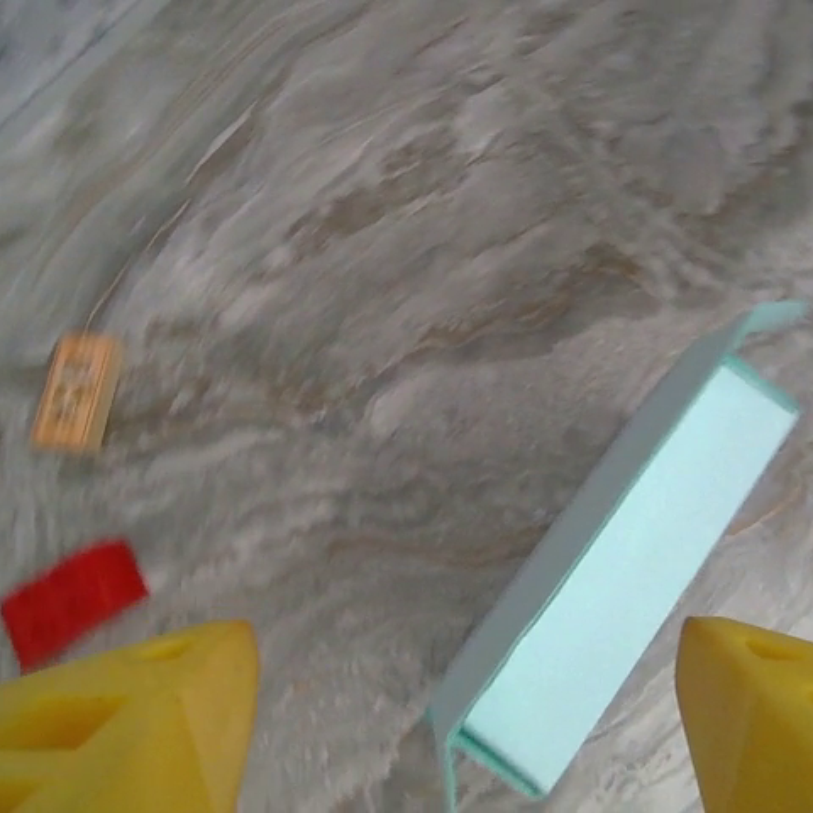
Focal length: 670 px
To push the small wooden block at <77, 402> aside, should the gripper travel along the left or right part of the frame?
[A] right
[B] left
[B]
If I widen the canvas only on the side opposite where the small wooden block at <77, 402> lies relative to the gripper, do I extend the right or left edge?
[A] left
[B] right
[B]
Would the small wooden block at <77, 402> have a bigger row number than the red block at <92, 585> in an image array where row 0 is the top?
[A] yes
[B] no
[B]
